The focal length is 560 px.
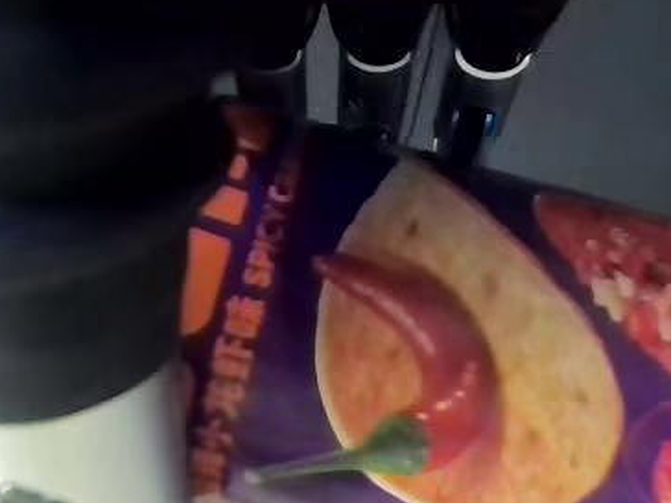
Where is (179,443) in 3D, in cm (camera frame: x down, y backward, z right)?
(2.5, -7.2, -2.1)

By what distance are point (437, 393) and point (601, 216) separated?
0.044 m

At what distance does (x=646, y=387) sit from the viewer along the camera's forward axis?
92mm

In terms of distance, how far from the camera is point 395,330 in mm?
87

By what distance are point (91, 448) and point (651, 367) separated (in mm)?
84

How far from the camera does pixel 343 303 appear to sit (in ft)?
0.286

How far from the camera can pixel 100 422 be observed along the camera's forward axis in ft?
0.202

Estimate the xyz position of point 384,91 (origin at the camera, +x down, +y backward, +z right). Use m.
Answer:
(-0.036, -0.127, 0.011)

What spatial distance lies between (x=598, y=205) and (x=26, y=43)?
0.095 meters

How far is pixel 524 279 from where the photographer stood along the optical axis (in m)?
0.094

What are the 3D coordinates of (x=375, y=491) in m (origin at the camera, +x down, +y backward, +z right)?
(0.037, -0.085, 0.006)

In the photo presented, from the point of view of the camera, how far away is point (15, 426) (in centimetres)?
5.9

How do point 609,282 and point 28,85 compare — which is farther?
point 609,282

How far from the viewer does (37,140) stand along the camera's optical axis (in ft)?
0.143

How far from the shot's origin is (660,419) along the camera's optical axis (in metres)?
0.091

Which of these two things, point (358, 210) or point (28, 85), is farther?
point (358, 210)

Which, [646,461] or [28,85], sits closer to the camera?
[28,85]

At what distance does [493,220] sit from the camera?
0.097 metres

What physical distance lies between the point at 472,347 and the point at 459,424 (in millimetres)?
12
